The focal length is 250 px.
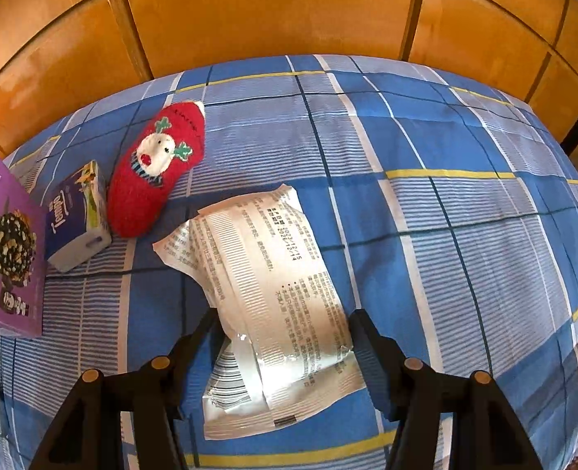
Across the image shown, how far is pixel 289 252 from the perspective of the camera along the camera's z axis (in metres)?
0.119

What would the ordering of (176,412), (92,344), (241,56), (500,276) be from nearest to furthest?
(176,412) < (92,344) < (500,276) < (241,56)

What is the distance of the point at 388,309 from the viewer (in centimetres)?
12.5

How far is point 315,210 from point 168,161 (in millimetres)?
103

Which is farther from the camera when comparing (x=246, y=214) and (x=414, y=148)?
(x=414, y=148)

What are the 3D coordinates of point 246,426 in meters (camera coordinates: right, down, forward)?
(-0.020, 0.089, 0.092)

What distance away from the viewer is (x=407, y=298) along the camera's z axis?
12.8 centimetres

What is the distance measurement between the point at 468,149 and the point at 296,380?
0.243m

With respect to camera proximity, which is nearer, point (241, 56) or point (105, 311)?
point (105, 311)

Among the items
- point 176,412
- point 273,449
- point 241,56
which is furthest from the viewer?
point 241,56

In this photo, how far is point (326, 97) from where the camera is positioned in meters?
0.214

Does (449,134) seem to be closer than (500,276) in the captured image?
No

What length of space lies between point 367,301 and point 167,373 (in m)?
0.103

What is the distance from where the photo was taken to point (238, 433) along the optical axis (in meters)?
0.090

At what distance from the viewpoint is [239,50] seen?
27.3 cm

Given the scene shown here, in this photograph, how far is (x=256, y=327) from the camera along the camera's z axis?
101 mm

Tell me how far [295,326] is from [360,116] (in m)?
0.184

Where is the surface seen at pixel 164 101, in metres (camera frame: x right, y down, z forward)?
(-0.133, -0.146, 0.223)

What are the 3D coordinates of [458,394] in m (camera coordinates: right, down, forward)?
(0.055, 0.050, 0.055)

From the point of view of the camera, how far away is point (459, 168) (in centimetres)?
17.6

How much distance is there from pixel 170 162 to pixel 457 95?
13.51 inches

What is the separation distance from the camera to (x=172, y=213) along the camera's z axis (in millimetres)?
156

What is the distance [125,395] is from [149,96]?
30.0cm
